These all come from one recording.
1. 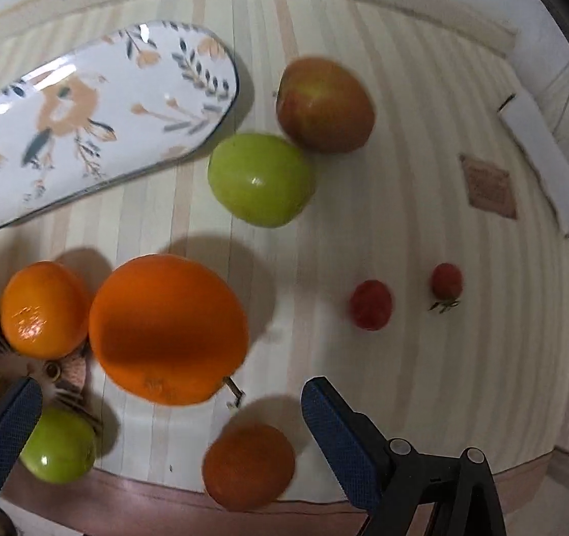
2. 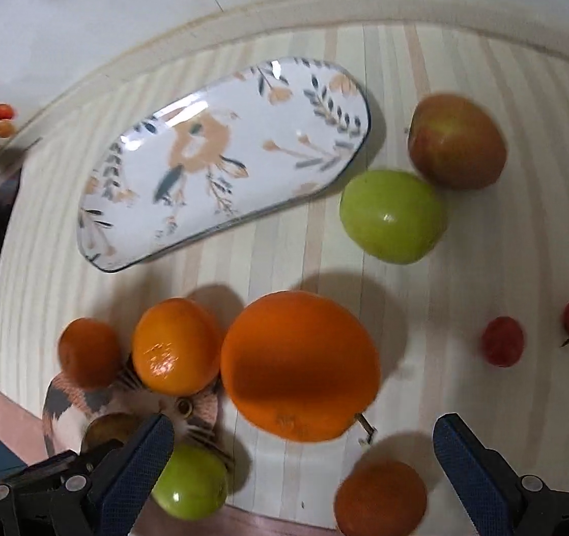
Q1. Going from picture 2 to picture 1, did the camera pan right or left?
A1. Right.

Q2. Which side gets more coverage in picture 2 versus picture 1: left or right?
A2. Left.

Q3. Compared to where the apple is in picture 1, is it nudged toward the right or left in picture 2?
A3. Right.

